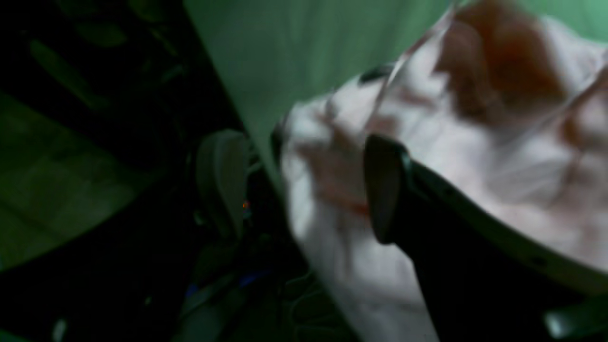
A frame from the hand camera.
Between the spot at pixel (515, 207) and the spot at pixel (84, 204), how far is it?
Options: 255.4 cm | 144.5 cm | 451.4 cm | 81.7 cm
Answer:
144.5 cm
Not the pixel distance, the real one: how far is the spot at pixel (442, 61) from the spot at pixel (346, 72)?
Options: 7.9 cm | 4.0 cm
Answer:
7.9 cm
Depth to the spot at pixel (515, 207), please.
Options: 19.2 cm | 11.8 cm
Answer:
19.2 cm
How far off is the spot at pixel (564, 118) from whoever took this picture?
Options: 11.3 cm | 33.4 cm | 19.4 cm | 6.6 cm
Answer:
19.4 cm
